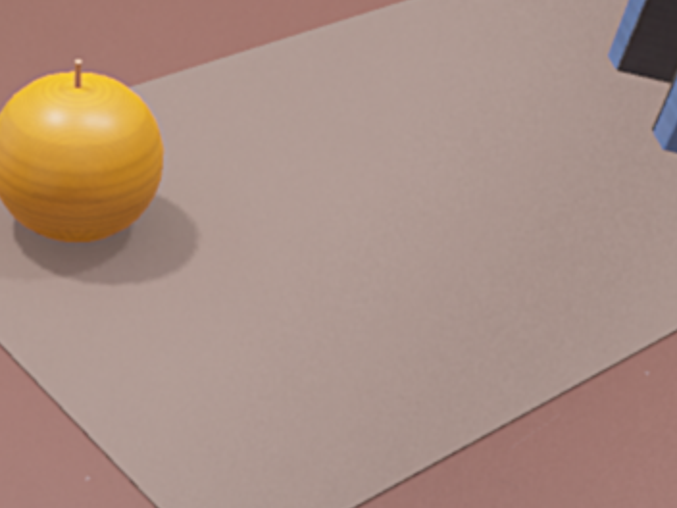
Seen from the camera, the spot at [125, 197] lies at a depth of 20.0 in.
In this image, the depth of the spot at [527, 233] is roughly 22.5 in.
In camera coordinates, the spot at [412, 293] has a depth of 20.9 in.
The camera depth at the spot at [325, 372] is 19.3 in.
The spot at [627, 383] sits 20.0 in from the camera.
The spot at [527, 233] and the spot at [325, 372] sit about 4.8 in from each other.
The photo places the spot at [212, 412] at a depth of 18.4 in.
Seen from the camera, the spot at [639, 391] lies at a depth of 19.9 in.
